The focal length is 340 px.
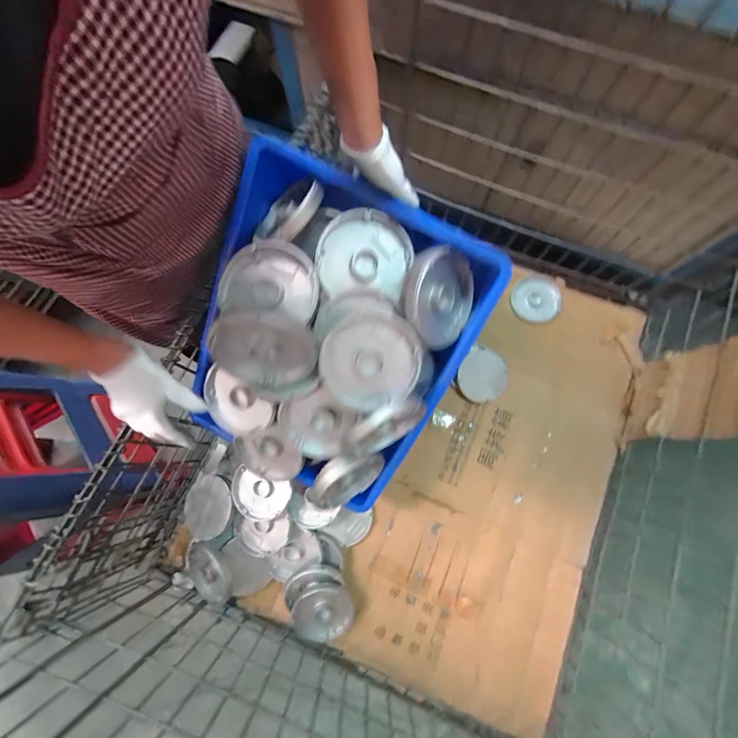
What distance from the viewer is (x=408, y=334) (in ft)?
1.56

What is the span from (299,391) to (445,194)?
0.71m

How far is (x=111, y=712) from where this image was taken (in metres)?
0.46

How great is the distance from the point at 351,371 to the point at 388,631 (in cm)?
71.2

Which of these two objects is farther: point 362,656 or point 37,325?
point 362,656

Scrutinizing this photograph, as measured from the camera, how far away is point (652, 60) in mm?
526

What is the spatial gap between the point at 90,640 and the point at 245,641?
0.880 ft

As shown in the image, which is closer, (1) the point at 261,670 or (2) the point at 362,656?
(1) the point at 261,670

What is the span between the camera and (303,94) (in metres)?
0.90

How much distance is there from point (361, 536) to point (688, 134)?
1078 mm

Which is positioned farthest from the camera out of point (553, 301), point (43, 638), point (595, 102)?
point (553, 301)

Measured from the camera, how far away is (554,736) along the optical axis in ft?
2.38

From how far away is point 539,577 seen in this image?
0.84 metres

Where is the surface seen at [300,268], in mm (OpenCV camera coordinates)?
(-96, -142, 484)

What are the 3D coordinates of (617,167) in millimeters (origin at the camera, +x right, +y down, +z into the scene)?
(474, -384, 657)

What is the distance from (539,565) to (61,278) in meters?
1.12

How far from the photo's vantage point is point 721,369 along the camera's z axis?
2.308 feet

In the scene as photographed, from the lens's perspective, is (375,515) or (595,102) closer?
(595,102)

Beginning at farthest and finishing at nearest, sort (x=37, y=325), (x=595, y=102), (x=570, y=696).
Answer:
(x=570, y=696)
(x=595, y=102)
(x=37, y=325)

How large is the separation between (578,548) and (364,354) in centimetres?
79.8

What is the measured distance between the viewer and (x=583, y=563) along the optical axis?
85.2cm

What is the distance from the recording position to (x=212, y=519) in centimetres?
75.2

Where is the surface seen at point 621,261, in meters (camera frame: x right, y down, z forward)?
(0.647, -0.275, 0.880)
